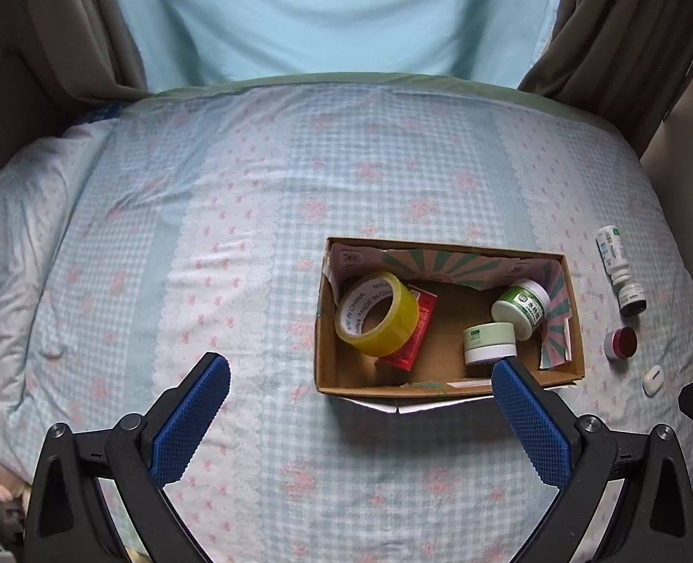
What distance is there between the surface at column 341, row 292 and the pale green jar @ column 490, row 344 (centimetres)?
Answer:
Straight line: 20.1 cm.
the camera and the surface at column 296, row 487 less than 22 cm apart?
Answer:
No
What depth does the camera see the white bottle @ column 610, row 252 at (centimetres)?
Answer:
It's 39.8 cm away.
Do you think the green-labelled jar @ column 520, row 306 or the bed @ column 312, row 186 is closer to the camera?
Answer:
The green-labelled jar sits closer.
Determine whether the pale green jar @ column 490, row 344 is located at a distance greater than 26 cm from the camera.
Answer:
Yes
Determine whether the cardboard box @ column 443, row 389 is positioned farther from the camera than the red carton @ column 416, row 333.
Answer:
No
